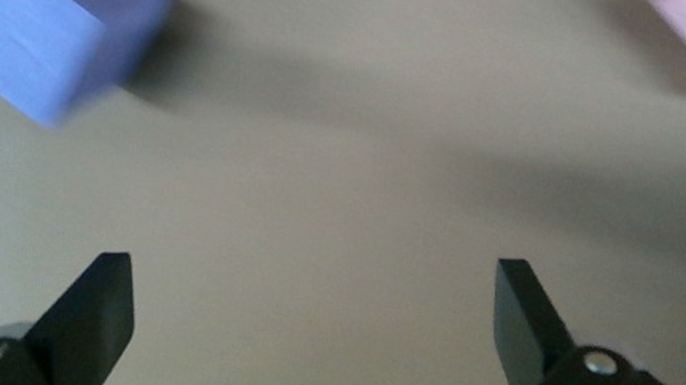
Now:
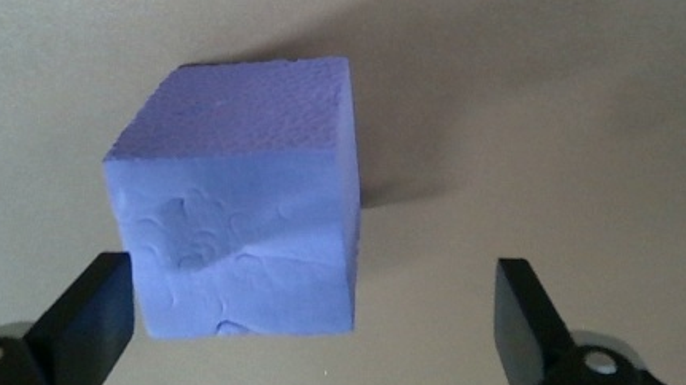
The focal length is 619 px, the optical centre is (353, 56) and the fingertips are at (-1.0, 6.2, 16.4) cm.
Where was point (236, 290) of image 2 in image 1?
out of view
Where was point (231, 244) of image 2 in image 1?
[13, 30]
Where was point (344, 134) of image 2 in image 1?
[125, 27]
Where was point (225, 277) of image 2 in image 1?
out of view
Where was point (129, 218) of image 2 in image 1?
out of view
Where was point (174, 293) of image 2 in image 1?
out of view
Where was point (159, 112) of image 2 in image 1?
out of view
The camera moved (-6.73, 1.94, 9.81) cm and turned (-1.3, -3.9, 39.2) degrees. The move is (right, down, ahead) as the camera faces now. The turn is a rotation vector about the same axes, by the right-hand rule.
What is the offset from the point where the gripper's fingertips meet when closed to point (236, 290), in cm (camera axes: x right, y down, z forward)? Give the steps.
Same point in image 1: out of view, so can't triangulate
Depth by eye: about 16.3 cm
Right of the camera = (x - centre x) * depth / focal length = (236 - 353) * 16.3 / 619 = -3.1 cm
Down from the camera = (y - centre y) * depth / focal length = (290 - 56) * 16.3 / 619 = 6.2 cm
Offset = (right, down, depth) - fingertips = (-3.1, 6.2, 16.3) - (-1.0, 6.2, 16.4) = (-2.1, 0.0, -0.1) cm
Between the fingers? maybe
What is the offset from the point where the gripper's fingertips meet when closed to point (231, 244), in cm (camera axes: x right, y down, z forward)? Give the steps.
Same point in image 1: (13, 30)
Lens distortion: small
Without the rotation = (13, 30) rotated by (1.3, 3.9, -39.2) degrees = (117, 218)
Disparity in x = 117 - 231 = -114 px
Pixels from centre = 117 - 353 = -236 px
Depth = (focal length * move right - pixels from centre * move ahead) / disparity = (619 * (-6.73) - (-236) * 9.81) / (-114) = (-4165.87 - (-2315.16)) / (-114) = -1850.71 / (-114) = 16.2 cm
Right of the camera = (x - centre x) * depth / focal length = (231 - 353) * 16.2 / 619 = -3.2 cm
Down from the camera = (y - centre y) * depth / focal length = (244 - 56) * 16.2 / 619 = 4.9 cm
Offset = (right, down, depth) - fingertips = (-3.2, 4.9, 16.2) - (-1.0, 6.2, 16.4) = (-2.2, -1.3, -0.2) cm
Between the fingers? maybe
